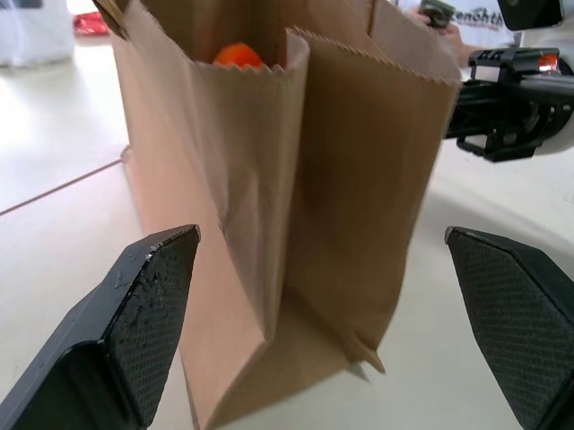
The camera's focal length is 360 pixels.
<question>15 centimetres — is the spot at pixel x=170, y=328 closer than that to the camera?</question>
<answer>Yep.</answer>
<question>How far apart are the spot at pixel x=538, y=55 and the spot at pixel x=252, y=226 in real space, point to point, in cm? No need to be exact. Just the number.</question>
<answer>18</answer>
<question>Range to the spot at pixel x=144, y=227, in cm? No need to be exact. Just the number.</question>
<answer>23</answer>
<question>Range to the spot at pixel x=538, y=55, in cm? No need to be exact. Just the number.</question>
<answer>17</answer>
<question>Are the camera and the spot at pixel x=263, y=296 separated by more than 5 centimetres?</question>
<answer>Yep.</answer>
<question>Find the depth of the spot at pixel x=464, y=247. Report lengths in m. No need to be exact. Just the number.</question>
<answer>0.09</answer>
